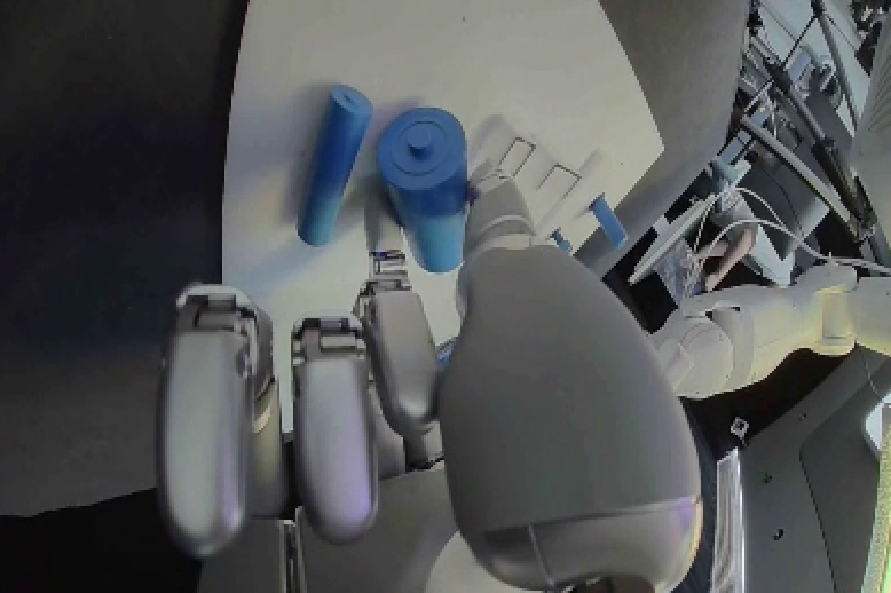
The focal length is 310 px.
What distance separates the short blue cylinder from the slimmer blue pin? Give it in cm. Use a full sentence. The distance from the short blue cylinder to the slimmer blue pin is 3.3 cm.
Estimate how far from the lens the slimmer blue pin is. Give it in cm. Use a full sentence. Measured from the camera, the slimmer blue pin is 9.0 cm away.
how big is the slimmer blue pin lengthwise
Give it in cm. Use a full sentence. The object referred to as the slimmer blue pin is roughly 4.9 cm long.
